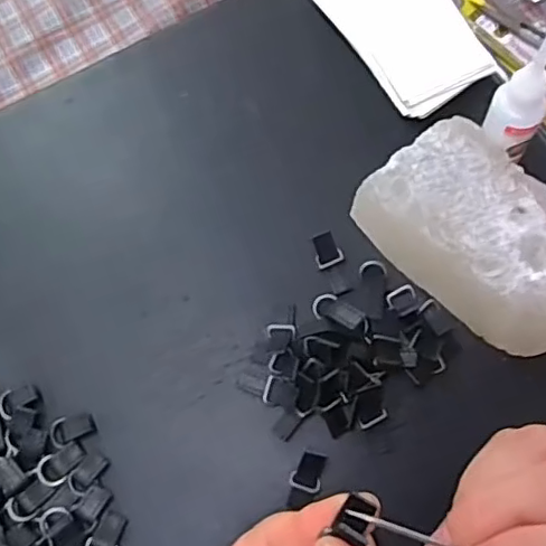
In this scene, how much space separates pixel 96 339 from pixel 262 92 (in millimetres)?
160

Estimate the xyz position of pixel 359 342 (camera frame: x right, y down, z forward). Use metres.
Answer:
(0.040, 0.032, 0.294)

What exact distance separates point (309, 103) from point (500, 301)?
0.15 meters

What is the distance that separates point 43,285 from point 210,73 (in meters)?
0.15

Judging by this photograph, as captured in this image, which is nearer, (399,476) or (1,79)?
(399,476)

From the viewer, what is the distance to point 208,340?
0.32m

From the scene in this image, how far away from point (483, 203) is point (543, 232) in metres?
0.03

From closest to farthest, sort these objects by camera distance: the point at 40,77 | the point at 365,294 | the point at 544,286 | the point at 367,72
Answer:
the point at 544,286 → the point at 365,294 → the point at 367,72 → the point at 40,77

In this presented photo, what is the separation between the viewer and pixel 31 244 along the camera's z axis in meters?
0.34

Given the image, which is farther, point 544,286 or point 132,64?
point 132,64

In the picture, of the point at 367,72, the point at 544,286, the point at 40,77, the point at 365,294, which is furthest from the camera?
the point at 40,77

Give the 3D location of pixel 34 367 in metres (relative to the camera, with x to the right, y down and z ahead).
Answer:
(-0.114, 0.045, 0.314)

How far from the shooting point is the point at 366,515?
0.20m

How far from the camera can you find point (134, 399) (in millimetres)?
309

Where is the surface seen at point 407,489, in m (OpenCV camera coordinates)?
(0.060, 0.097, 0.287)

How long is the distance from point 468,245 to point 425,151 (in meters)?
0.05

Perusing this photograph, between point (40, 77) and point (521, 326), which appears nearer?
point (521, 326)

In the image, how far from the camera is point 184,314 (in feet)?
1.07

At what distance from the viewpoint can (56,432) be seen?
0.989 feet

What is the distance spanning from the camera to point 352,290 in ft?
1.01

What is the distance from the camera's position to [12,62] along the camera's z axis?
1.294 ft

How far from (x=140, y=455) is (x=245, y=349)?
6.8 centimetres

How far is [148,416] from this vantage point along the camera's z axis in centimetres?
30.5
